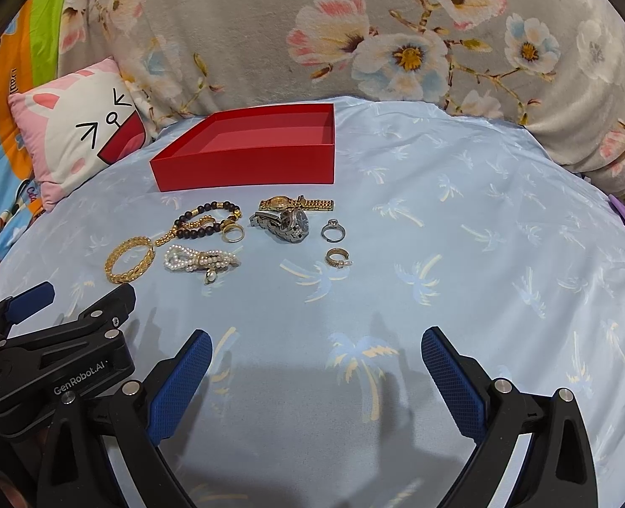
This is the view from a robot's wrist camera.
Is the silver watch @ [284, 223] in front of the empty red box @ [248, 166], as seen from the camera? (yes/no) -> Yes
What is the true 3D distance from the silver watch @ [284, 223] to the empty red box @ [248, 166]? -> Around 4.3 in, point to point.
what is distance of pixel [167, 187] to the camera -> I'd estimate 12.1 in.
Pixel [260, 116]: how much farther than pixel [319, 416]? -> Depth difference is 13.4 in.
